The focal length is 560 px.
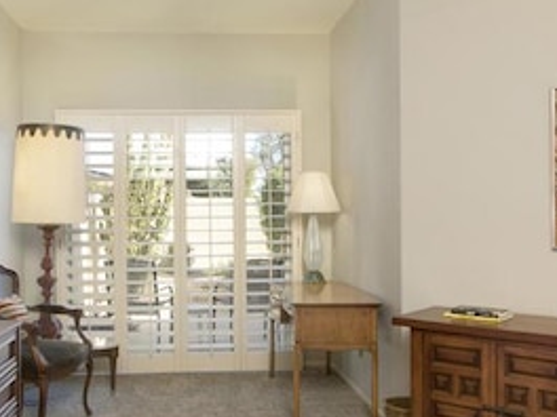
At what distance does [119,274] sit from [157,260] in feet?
1.09

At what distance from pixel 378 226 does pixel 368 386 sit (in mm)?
1158

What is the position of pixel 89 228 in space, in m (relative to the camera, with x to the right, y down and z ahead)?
(-1.55, 0.17, 4.44)

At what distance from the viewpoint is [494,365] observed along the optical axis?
2.57 m

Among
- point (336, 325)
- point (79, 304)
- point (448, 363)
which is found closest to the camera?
point (448, 363)

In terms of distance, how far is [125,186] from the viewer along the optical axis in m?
4.51

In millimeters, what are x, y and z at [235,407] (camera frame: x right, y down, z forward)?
(-311, 1364, 3784)

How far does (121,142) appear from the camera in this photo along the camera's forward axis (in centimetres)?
453

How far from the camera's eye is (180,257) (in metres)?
4.54

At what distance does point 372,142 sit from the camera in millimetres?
3855

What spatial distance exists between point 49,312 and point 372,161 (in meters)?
2.43

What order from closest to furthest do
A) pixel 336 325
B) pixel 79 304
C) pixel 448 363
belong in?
pixel 448 363 < pixel 336 325 < pixel 79 304

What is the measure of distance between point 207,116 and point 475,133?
7.42ft

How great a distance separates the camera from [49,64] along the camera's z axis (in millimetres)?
4537

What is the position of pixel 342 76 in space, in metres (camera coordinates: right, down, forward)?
(0.47, -1.02, 4.55)

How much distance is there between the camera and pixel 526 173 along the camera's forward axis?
2992 millimetres

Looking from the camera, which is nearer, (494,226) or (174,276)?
(494,226)

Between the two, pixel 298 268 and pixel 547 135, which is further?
pixel 298 268

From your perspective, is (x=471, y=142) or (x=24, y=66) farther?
(x=24, y=66)

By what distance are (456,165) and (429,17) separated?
2.71 feet

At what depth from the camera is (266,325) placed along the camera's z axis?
466 centimetres

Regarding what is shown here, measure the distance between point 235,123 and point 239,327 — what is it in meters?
1.69

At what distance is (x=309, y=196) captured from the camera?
14.0 ft
